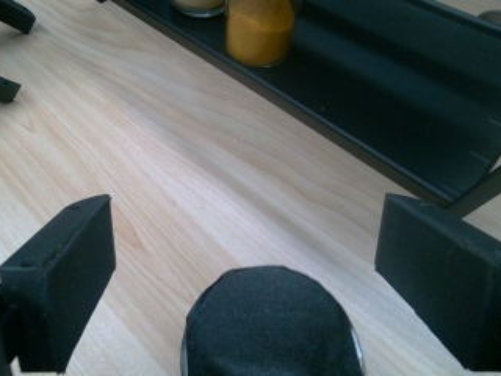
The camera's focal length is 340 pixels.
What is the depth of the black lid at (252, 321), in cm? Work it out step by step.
Actual size ≈ 4.7 cm
Endpoints: (187, 321), (349, 321)
Size in pixels = 349 - 187 = 162 px
Depth = focal length × actual size / size in pixels = 340 × 4.7 / 162 = 9.9 cm
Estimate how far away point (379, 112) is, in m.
0.261
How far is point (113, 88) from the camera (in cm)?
29.6
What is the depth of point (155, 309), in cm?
20.2
